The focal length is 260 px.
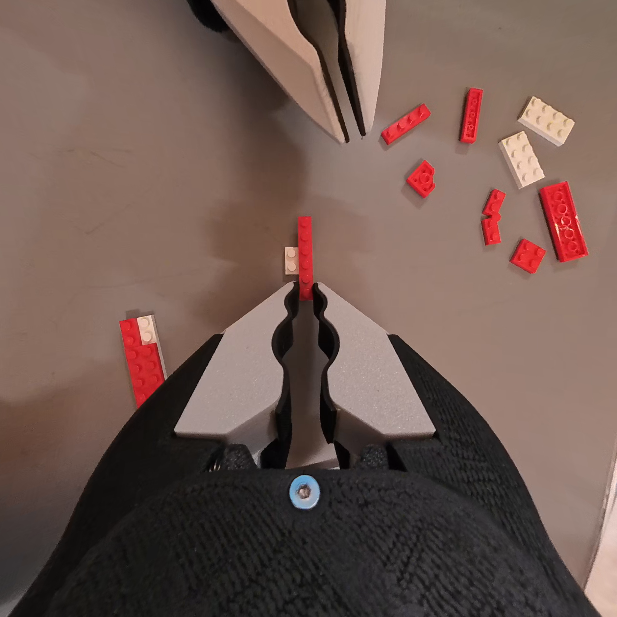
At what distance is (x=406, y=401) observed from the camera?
0.072 metres

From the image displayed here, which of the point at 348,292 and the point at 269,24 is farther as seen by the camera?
the point at 348,292

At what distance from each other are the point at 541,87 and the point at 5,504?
40.7 centimetres

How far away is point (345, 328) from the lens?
0.100 m

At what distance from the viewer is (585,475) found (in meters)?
0.168

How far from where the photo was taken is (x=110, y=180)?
155mm

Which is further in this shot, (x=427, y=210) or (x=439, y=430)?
(x=427, y=210)

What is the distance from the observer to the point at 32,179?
152 mm

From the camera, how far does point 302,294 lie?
155 mm

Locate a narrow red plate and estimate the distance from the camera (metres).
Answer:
(305, 247), 0.153 metres

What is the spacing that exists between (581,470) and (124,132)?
0.348m

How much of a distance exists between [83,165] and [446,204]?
8.59 inches

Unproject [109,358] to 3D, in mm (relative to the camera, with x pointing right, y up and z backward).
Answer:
(-114, -29, -153)

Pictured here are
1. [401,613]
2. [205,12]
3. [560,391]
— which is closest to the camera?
[401,613]

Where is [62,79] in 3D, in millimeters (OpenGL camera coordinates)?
(-142, 133, -154)

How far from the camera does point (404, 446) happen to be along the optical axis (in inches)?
2.42

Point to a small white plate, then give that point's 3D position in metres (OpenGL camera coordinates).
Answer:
(291,261), at (-0.010, 0.028, -0.159)

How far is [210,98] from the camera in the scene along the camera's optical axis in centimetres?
15.9

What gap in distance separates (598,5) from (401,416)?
0.983 feet
